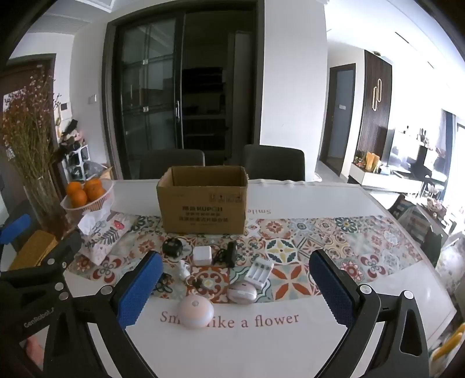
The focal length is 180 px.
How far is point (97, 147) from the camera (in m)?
1.475
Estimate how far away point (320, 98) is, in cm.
131.9
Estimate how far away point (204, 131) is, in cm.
183.6
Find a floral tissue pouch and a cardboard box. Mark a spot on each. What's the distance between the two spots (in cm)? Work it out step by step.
Floral tissue pouch: pixel (107, 231), depth ~ 40.5 cm
Cardboard box: pixel (199, 200), depth ~ 43.6 cm
Offset in the image plane ~ 28.5 cm
Depth offset = 43.6 - 40.5 = 3.1 cm
Distance = sqrt(offset in the image plane**2 + depth offset**2) = sqrt(28.5**2 + 3.1**2) = 28.7 cm
